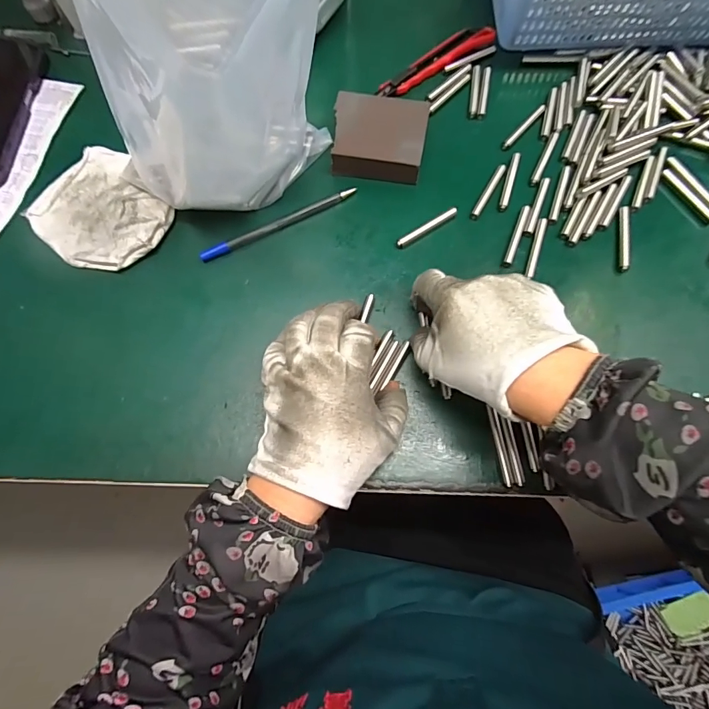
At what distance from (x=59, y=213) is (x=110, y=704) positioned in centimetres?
36.1

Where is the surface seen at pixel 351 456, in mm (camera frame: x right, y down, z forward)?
(-2, 61, 250)

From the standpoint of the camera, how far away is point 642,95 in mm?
375

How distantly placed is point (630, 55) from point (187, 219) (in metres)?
0.437

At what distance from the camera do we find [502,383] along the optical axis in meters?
0.219

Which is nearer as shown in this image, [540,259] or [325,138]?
[540,259]

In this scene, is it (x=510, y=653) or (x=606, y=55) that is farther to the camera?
(x=606, y=55)

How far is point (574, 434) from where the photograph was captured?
19.1cm

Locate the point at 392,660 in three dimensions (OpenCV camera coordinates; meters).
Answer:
(0.024, 0.192, 0.262)

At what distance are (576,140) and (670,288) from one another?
0.508ft

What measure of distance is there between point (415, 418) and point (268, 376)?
0.358 ft

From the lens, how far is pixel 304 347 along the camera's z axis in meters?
0.274

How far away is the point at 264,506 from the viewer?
0.240 meters

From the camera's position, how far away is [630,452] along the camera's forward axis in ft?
0.621

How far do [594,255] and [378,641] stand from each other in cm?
33.5

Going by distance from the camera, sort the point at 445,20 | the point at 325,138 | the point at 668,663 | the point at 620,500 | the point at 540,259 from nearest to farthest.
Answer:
the point at 620,500 < the point at 540,259 < the point at 325,138 < the point at 445,20 < the point at 668,663

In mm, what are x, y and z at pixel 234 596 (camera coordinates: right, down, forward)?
(-66, 134, 231)

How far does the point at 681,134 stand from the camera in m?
0.367

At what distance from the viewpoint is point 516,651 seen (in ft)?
0.934

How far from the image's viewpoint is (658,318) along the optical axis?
1.058ft

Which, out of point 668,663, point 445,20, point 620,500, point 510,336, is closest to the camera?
point 620,500

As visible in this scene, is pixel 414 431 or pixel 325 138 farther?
pixel 325 138

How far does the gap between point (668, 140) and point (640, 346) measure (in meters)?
0.204
